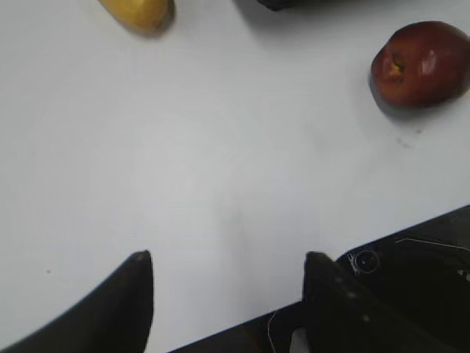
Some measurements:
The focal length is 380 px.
Prompt: Is it a move to the right to line the TCP up with the apple? Yes or no?
Response: Yes.

Prompt: Where does the yellow fruit sit, left or right, with respect to the gripper?
Response: Horizontally, the yellow fruit is offset from the gripper to the left.

Prompt: Along the gripper's forward direction, how far do the fingertips have left to the yellow fruit? (in mm)
Response: Along where the gripper points, the separation between its tips and the yellow fruit is 278 millimeters.

Prompt: Please tell me the depth of the apple as seen from the camera. (in mm)
Response: From the viewpoint of this photo, the apple is 295 millimeters away.

